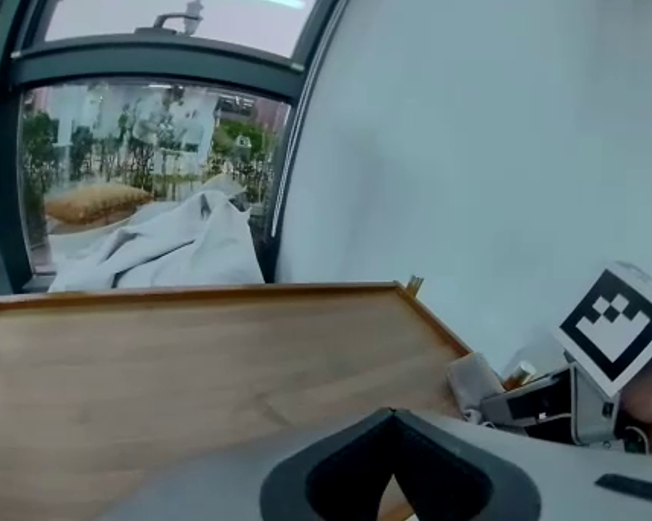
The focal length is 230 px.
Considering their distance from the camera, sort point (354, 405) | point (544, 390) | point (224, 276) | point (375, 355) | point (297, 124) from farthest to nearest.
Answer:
1. point (297, 124)
2. point (224, 276)
3. point (375, 355)
4. point (354, 405)
5. point (544, 390)

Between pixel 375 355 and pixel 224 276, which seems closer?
pixel 375 355

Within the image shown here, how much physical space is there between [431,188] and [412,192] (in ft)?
0.126

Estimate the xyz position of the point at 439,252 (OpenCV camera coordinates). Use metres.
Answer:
(0.182, -0.018, 0.344)

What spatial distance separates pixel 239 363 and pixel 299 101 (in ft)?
2.090

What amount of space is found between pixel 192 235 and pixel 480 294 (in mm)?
613

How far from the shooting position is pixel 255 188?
784 millimetres

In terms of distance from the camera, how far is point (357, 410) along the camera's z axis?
0.179 m

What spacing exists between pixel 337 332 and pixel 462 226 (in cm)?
24.6

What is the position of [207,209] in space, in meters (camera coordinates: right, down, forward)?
(-0.278, -0.123, 0.542)

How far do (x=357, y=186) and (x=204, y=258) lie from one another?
327 millimetres

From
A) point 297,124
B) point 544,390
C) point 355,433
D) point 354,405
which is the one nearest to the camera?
point 355,433

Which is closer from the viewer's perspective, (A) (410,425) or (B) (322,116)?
(A) (410,425)

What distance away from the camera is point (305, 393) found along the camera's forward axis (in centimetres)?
19.0

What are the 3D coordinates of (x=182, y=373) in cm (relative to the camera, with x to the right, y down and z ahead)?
(-13.5, 9.5, 18.5)

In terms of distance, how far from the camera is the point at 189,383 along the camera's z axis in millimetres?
179

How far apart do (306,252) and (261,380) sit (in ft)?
1.395

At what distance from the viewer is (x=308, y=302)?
0.314 m

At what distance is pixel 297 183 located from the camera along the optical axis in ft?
2.029

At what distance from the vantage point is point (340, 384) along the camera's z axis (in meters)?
0.204

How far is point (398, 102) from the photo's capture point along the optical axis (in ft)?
1.306

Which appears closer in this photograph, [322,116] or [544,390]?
[544,390]

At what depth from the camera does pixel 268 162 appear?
734 mm
